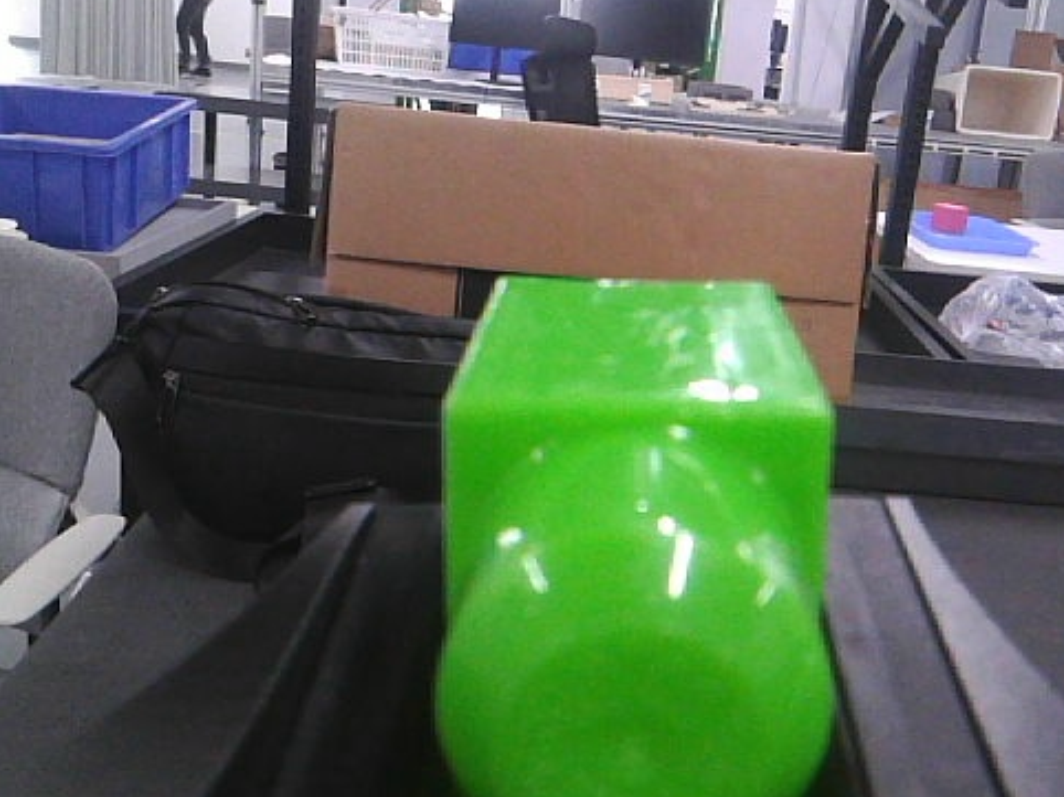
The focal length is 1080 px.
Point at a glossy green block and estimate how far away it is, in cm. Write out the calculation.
Position in the image: (641, 513)
Endpoints: (444, 558), (826, 558)
Apparent size = 826 - 444 = 382 px
Physical size: about 3.0 cm
Depth = focal length * physical size / apparent size = 1080 * 3.0 / 382 = 8.5 cm
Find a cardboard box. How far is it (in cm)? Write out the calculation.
Position in the image: (590, 204)
Endpoints: (321, 213), (867, 279)
Apparent size = sqrt((867 - 321)^2 + (279 - 213)^2) = 550 px
Physical size: about 48.9 cm
Depth = focal length * physical size / apparent size = 1080 * 48.9 / 550 = 96.0 cm
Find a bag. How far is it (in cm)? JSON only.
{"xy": [237, 409], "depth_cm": 73.3}
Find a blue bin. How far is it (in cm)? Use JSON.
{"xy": [49, 160], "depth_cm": 144.5}
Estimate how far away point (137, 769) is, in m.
0.068
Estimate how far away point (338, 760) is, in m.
0.076
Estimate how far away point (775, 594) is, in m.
0.076
